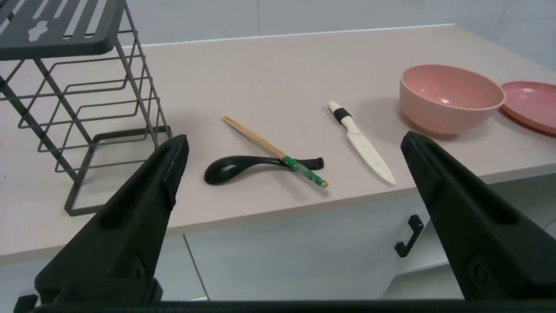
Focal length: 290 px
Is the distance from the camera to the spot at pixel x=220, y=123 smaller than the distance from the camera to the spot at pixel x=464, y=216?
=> nope
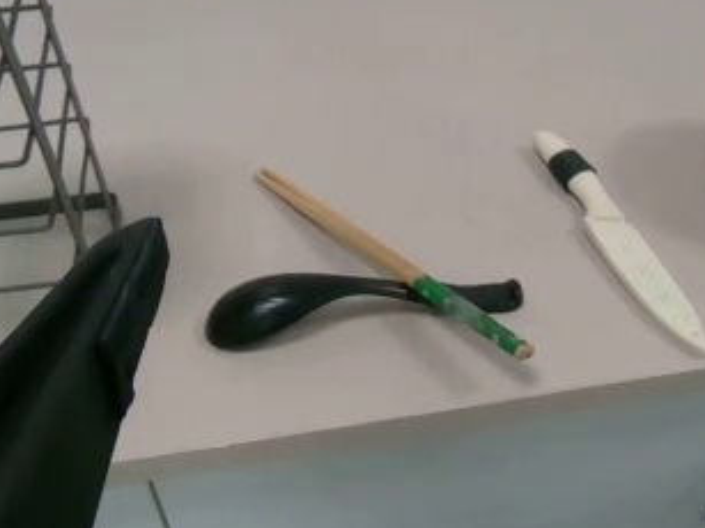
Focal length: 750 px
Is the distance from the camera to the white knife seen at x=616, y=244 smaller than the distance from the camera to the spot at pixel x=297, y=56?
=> yep
